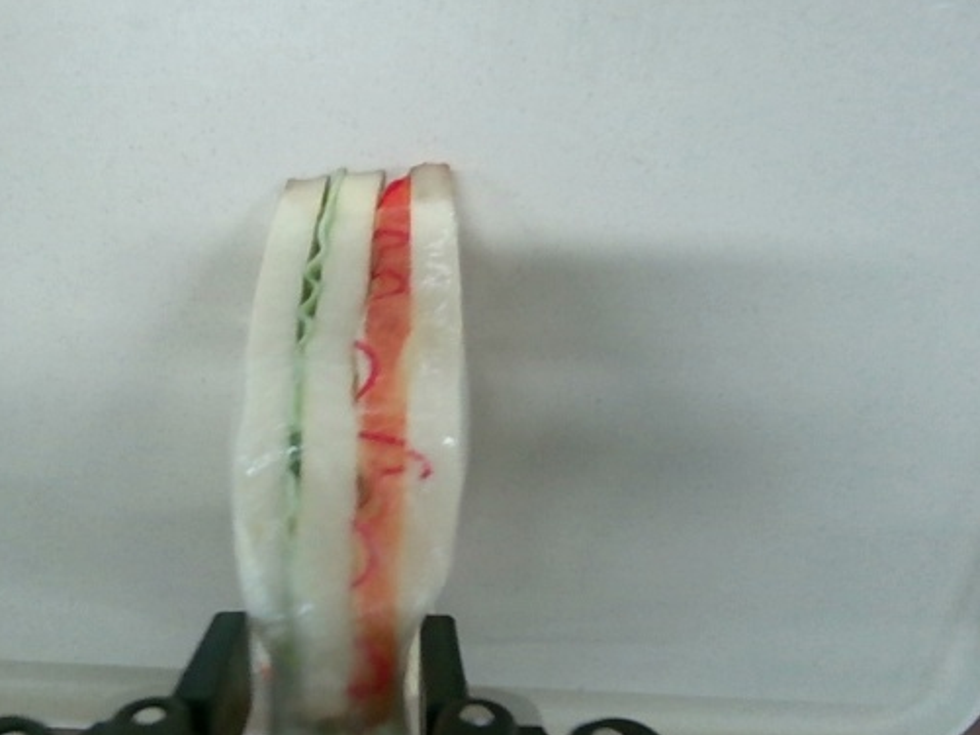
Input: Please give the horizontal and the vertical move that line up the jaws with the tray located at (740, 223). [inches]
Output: right: 4 inches; up: 4 inches
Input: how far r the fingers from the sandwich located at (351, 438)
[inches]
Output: 2 inches
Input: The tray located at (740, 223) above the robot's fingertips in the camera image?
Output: yes
